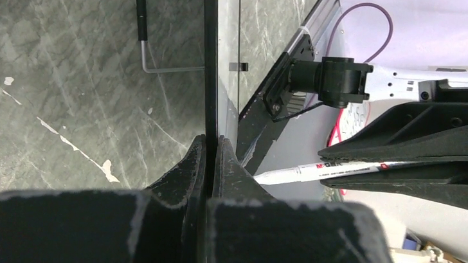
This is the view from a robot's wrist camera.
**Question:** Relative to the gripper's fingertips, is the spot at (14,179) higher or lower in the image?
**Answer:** Lower.

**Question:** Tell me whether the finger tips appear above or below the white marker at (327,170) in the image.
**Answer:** Above.

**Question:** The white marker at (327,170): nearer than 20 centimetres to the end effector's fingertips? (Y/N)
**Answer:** Y.

